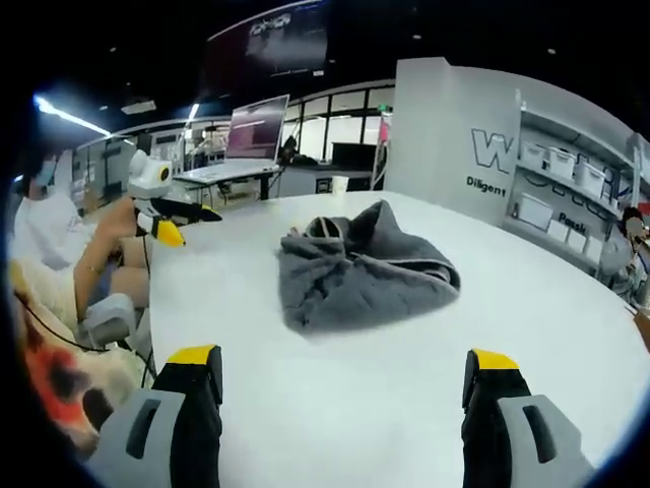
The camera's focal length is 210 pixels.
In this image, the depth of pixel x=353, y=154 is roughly 3.39 meters.
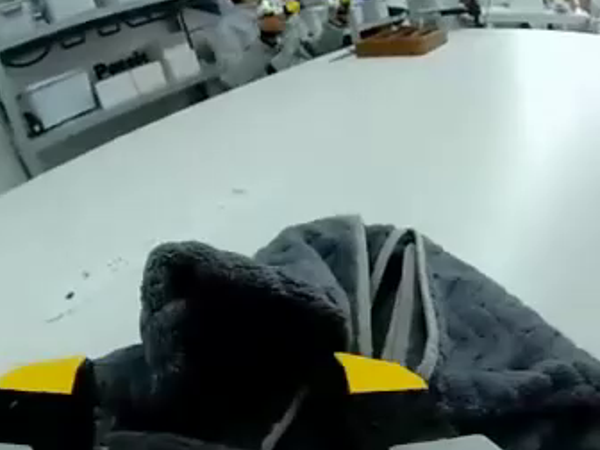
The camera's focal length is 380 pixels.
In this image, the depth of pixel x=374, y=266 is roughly 0.23 meters.
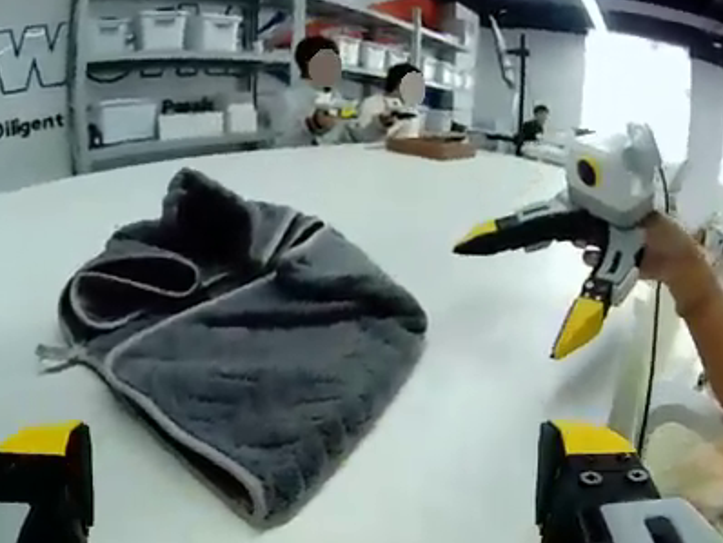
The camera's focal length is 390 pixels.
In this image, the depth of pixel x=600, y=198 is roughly 0.26 meters.
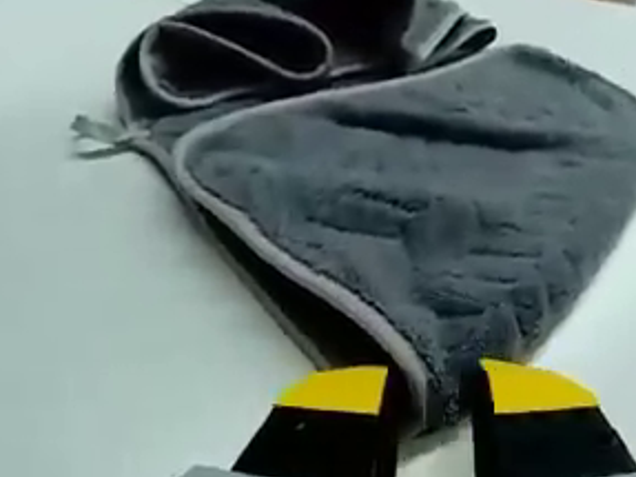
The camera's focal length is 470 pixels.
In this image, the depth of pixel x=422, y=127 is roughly 0.23 meters.
